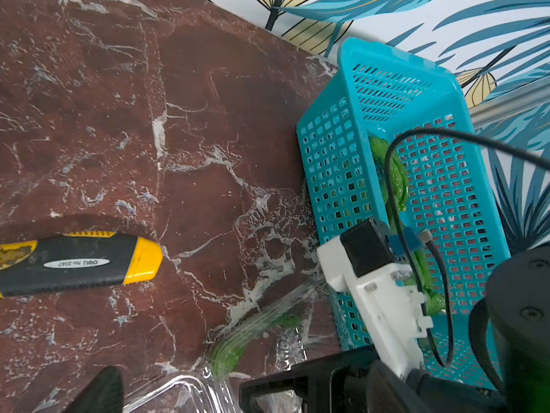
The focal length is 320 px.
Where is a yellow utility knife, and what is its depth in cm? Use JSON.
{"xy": [91, 259], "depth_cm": 21.3}
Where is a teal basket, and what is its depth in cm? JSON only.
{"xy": [391, 93], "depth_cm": 40.8}
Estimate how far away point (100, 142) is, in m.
0.254
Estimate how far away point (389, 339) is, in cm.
19.6
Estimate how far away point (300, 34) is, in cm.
44.3
